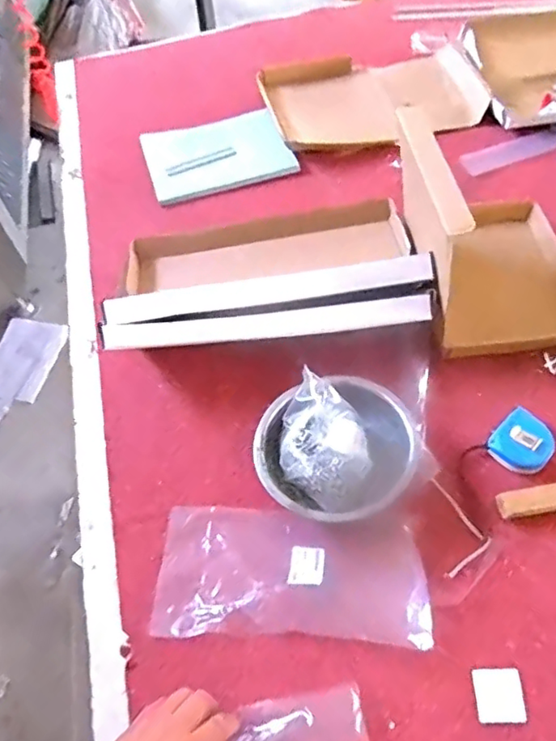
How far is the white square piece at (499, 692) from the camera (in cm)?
54.7
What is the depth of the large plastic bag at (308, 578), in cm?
61.4
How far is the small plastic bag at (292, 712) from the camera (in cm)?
53.7
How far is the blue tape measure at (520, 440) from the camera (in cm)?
67.9
